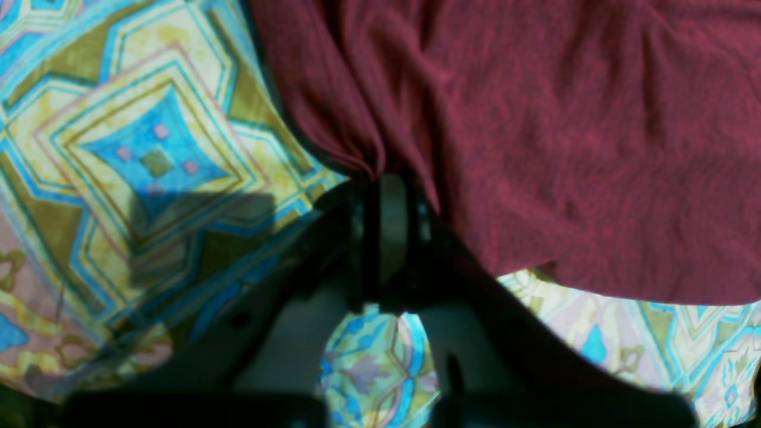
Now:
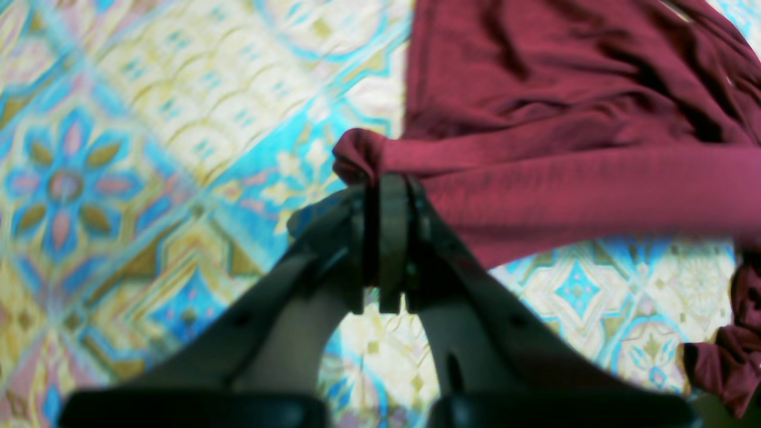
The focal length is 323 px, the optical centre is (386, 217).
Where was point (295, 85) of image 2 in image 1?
out of view
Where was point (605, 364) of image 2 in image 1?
[704, 371]
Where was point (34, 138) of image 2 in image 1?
out of view
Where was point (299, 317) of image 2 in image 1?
on the gripper
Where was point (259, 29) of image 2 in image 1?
out of view
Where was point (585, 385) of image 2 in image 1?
on the gripper
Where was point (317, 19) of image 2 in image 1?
out of view
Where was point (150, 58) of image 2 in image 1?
out of view
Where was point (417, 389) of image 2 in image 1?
hidden
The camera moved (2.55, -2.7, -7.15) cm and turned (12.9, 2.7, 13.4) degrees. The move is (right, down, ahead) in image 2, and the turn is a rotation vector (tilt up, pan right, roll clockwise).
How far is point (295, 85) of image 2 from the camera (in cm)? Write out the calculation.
Match in image 1: out of view, so can't triangulate
Depth ≈ 20.3 cm
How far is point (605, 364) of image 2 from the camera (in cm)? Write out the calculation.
Match in image 1: (704, 371)
Lens distortion: small
Without the rotation = (704, 371) rotated by (-12.9, -2.7, -13.4) degrees = (745, 374)
Shift in x = 745 − 605 = 140 px
Pixels from centre = 745 − 386 = 359 px
Depth = (focal length × move right − pixels from centre × move ahead) ÷ shift = (323 × 2.55 − 359 × (-7.15)) ÷ 140 = (823.65 − (-2566.85)) ÷ 140 = 3390.5 ÷ 140 = 24.2 cm
